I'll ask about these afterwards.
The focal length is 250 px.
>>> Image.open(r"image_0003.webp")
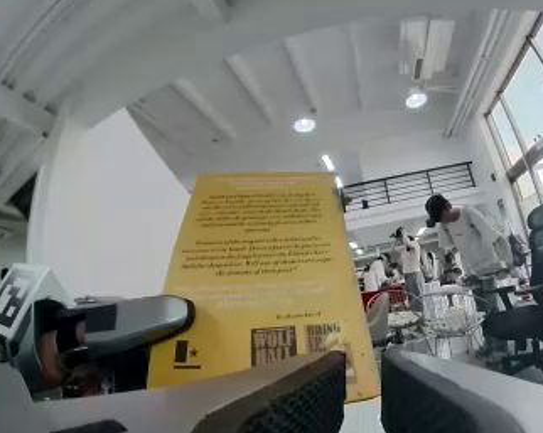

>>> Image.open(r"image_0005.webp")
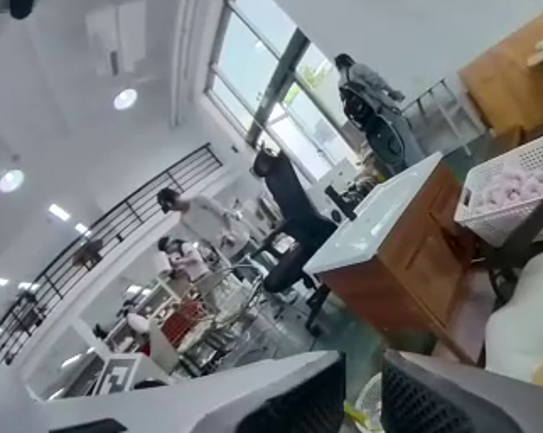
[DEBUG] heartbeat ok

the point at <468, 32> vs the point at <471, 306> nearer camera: point at <471, 306>
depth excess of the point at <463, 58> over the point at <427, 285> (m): 1.29
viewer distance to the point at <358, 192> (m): 2.94
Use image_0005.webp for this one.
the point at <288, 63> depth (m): 4.35
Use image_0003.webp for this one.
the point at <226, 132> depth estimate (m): 7.51
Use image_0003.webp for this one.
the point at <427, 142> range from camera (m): 6.26
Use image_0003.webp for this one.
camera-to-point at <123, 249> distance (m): 3.25
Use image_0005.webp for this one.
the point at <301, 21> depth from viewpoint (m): 3.35
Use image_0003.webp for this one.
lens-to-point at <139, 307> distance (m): 0.20
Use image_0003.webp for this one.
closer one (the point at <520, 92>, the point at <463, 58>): point at <520, 92>
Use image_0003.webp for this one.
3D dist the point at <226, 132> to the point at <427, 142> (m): 5.87
